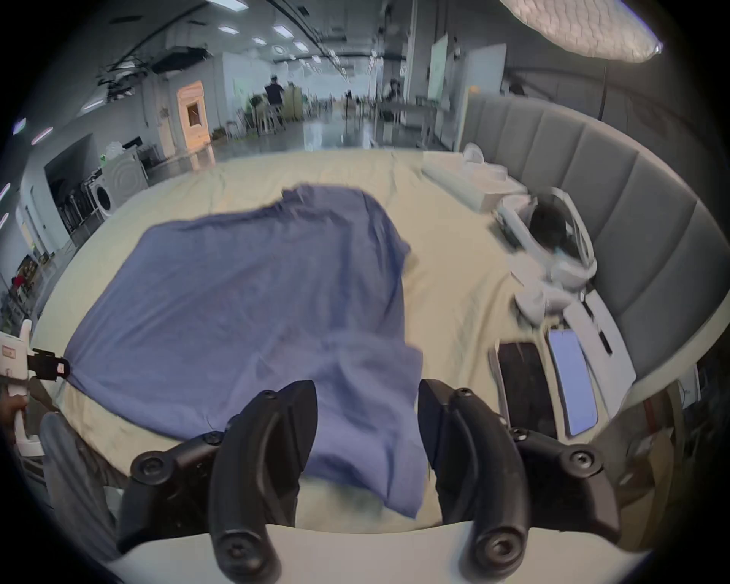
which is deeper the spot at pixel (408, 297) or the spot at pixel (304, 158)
The spot at pixel (304, 158)
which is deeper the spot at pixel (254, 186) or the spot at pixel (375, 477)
The spot at pixel (254, 186)
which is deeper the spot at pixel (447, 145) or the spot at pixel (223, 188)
The spot at pixel (447, 145)
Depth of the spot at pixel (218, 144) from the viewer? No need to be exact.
Roughly 382 cm
